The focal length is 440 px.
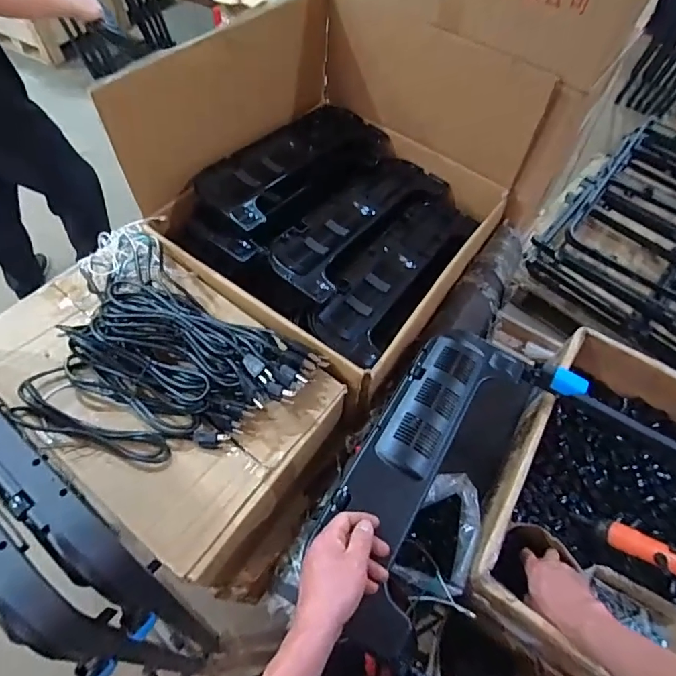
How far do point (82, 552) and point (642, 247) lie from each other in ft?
7.588

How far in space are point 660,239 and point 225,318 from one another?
202.7cm

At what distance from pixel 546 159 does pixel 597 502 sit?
68.9 centimetres

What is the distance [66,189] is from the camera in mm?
1570

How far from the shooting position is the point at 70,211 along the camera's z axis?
161.3cm

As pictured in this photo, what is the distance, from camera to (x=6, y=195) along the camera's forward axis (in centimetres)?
157.8

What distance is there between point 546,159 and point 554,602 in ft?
2.622

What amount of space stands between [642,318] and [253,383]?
1.626 m

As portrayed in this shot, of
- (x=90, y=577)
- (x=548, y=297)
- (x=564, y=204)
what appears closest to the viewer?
(x=90, y=577)

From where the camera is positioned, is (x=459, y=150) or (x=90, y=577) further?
(x=459, y=150)

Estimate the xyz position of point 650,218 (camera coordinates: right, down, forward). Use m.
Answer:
(1.383, -0.536, 1.865)

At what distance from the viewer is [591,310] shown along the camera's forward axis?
1752mm

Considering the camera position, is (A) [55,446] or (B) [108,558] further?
(A) [55,446]

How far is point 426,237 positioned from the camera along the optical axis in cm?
97.0

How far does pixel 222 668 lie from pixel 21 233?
1610 millimetres

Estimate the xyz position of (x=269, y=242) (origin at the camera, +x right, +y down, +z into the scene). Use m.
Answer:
(-0.135, -0.197, 0.888)

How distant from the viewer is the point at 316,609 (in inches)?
20.09

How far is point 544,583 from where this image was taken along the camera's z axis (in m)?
0.657

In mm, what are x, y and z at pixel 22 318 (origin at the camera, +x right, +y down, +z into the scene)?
(-525, -37, 767)

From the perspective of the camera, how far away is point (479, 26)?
773 millimetres

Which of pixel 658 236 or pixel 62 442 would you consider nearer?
pixel 62 442

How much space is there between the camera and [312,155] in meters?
0.974

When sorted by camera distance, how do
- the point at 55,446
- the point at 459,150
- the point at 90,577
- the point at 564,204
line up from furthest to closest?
1. the point at 564,204
2. the point at 459,150
3. the point at 55,446
4. the point at 90,577
